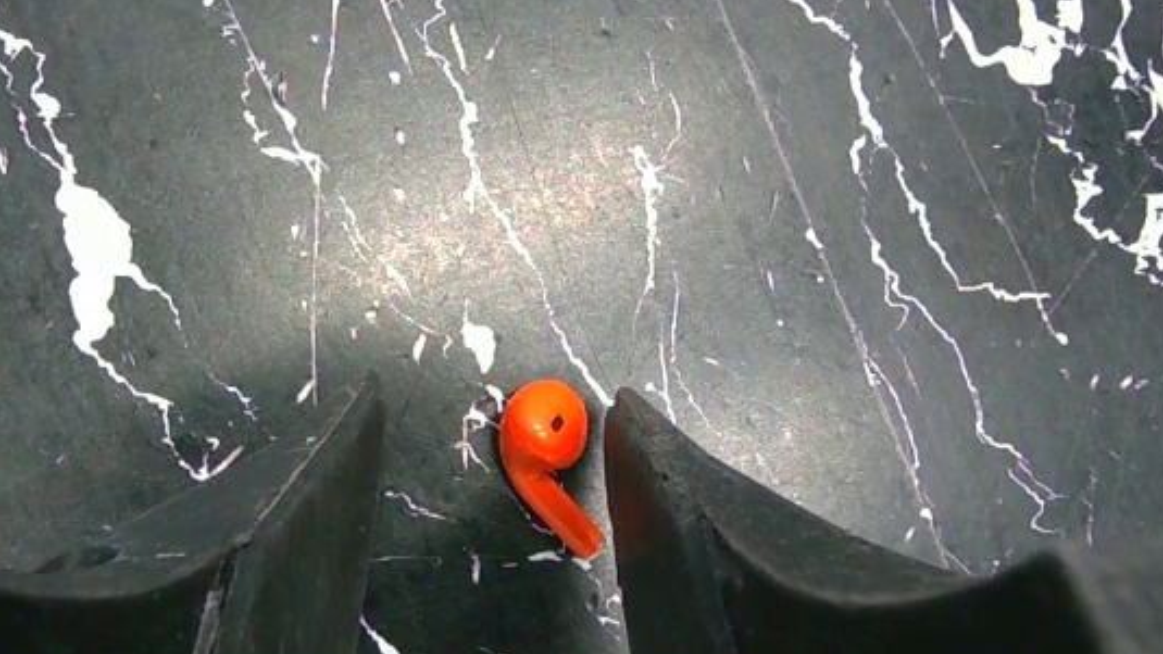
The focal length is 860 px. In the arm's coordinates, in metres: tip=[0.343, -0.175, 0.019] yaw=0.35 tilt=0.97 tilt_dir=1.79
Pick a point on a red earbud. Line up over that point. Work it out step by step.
Red earbud: at (546, 416)
Spot straight below the gripper: (483, 408)
Gap right in the image ≈ 0.009 m
Gap up in the image ≈ 0.000 m
Image right, in the arm's axes = (cos(yaw), sin(yaw)) = (cos(0.35), sin(0.35)) = (0.939, 0.343)
Image up, in the arm's axes = (-sin(yaw), cos(yaw)) = (-0.343, 0.939)
Move = gap right × image right + gap up × image up = 0.009 × (0.939, 0.343) + 0.000 × (-0.343, 0.939) = (0.008, 0.003) m
Goal = tip + move = (0.343, -0.175) + (0.008, 0.003) = (0.351, -0.172) m
Distance to move = √(0.008² + 0.003²) = 0.009 m
Lined up before the move (within 0.02 m)? 0.009 < 0.02, so yes
